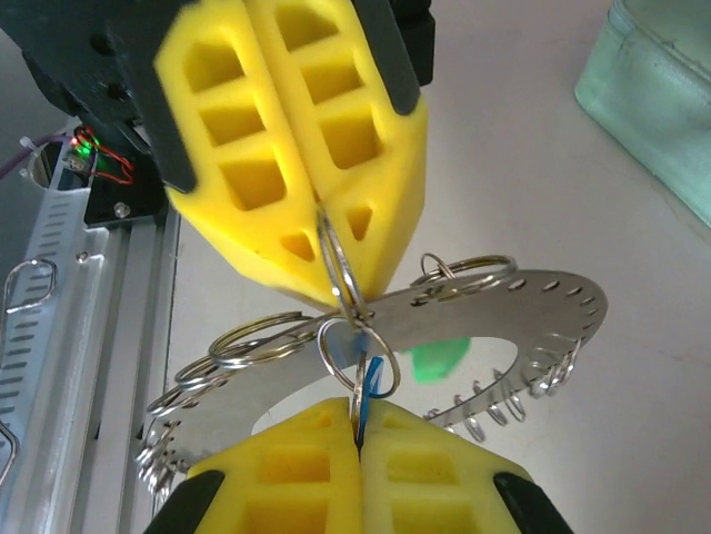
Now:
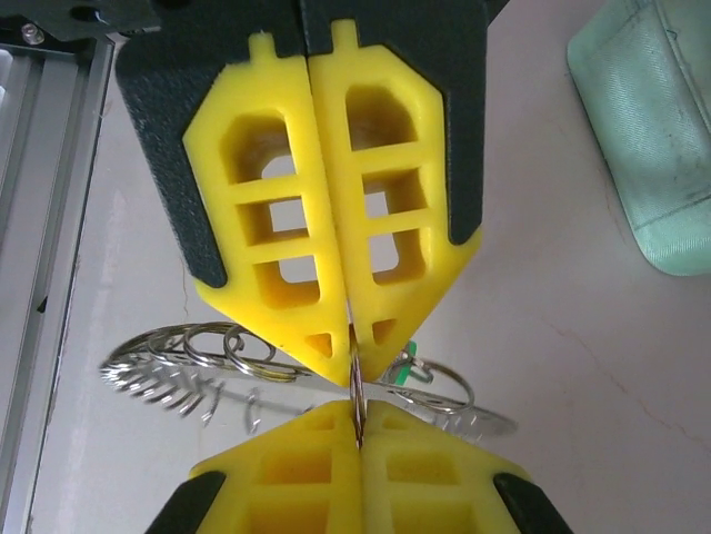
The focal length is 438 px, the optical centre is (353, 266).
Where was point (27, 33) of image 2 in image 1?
[118, 210]
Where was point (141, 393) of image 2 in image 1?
hidden
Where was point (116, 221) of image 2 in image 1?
[196, 345]
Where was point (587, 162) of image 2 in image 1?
[636, 183]
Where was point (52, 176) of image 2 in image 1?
[142, 319]
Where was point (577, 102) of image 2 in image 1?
[603, 134]
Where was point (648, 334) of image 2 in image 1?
out of view
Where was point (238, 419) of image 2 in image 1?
hidden
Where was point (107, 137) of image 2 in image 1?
[182, 276]
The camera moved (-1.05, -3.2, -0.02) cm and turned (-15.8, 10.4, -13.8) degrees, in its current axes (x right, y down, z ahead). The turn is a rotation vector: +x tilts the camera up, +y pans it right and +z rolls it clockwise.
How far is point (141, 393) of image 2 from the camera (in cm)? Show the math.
In image 1: hidden, so can't triangulate
Estimated depth ~ 26.6 cm
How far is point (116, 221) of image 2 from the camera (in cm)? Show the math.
In image 1: (196, 345)
Lens distortion: small
Without the rotation = (196, 345) rotated by (15.8, -10.4, 13.8) degrees = (98, 172)
Shift in y = 172 - 221 = -49 px
Pixels from centre = 172 - 266 = -94 px
Depth = (focal length * move down - pixels from centre * move ahead) / shift = (438 * (-3.2) - (-94) * (-0.02)) / (-49) = (-1401.6 - 1.88) / (-49) = -1403.48 / (-49) = 28.6 cm
